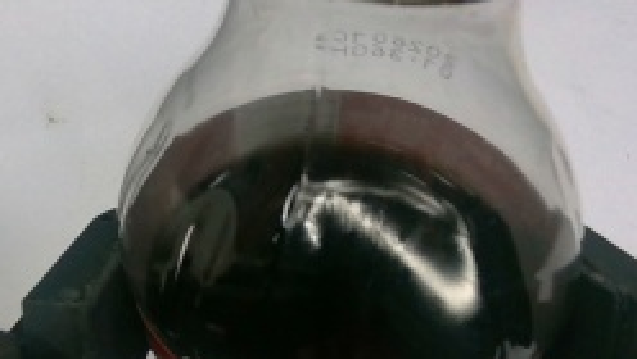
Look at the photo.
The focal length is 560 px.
the spot at (x=566, y=270) z-depth ... 3 inches
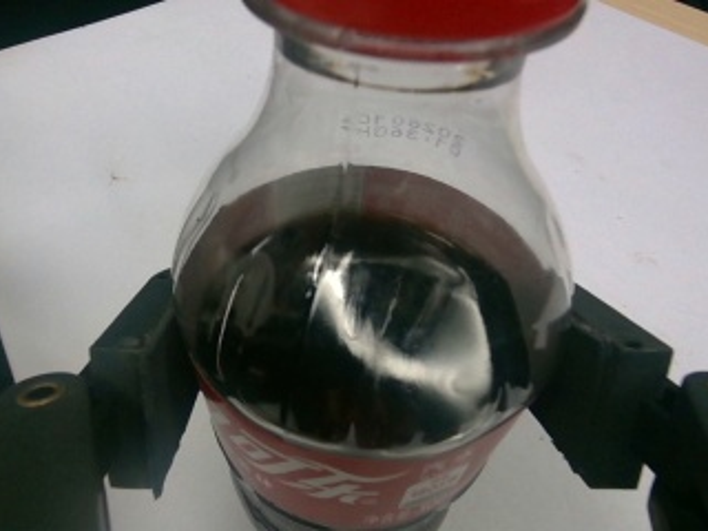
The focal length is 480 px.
the red label near (x=339, y=470) z-depth ... 3 inches
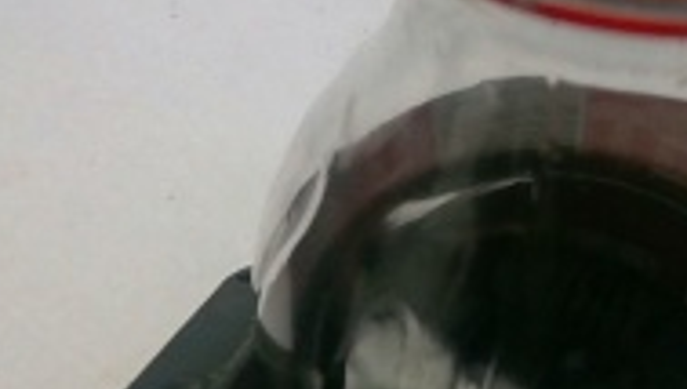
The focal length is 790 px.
the spot at (x=89, y=154) z-depth ... 9 inches
